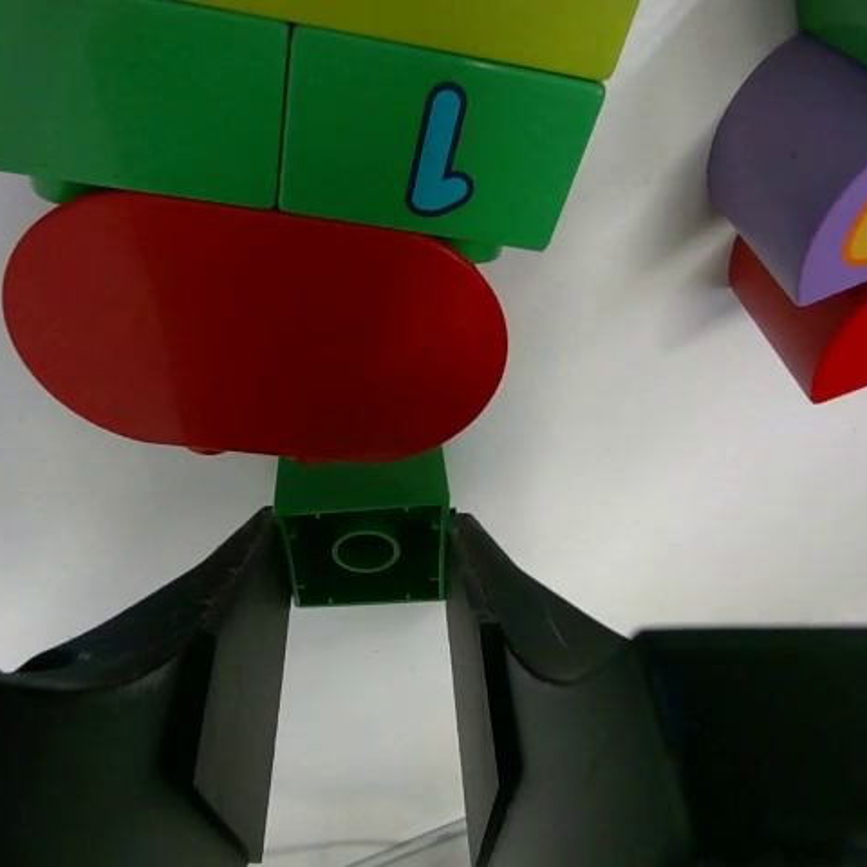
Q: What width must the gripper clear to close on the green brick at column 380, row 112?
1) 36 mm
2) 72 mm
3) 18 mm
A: 3) 18 mm
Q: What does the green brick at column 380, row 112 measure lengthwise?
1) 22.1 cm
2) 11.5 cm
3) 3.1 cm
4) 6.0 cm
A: 3) 3.1 cm
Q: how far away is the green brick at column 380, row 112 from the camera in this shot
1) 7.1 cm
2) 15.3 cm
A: 1) 7.1 cm
